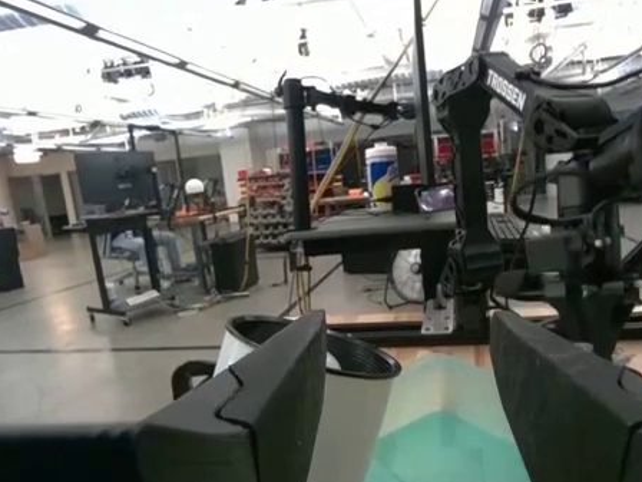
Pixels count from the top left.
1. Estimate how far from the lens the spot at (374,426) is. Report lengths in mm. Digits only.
258
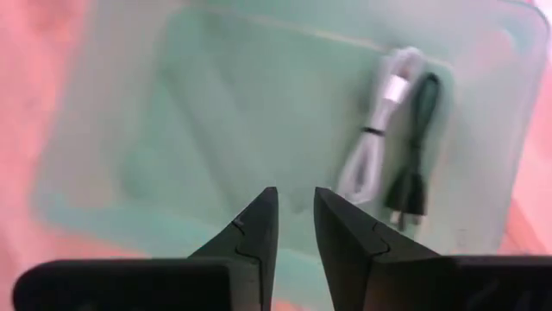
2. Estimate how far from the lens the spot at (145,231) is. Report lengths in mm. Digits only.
225
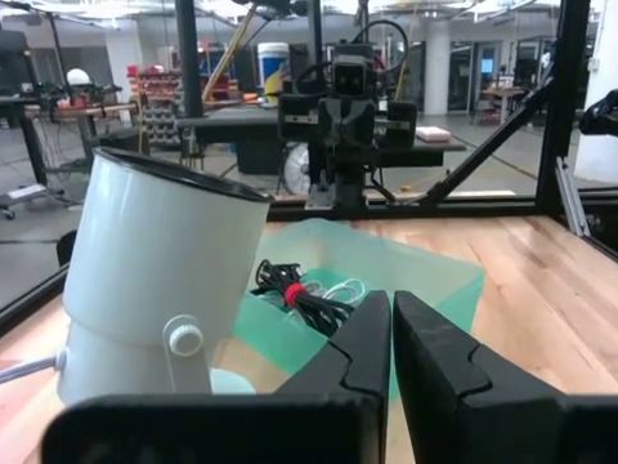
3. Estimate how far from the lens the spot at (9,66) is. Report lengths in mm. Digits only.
3295
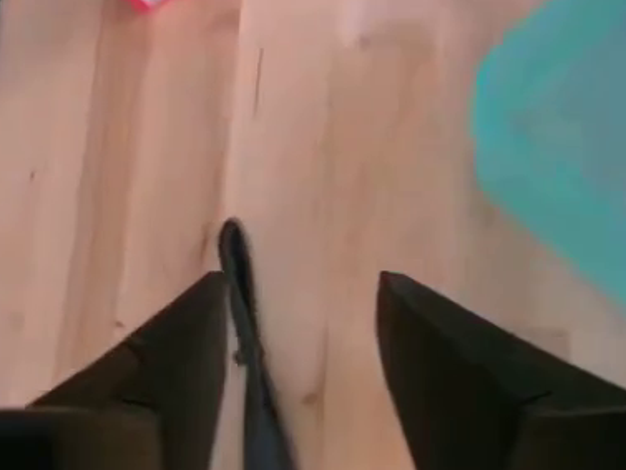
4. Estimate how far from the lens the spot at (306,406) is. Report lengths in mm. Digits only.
215
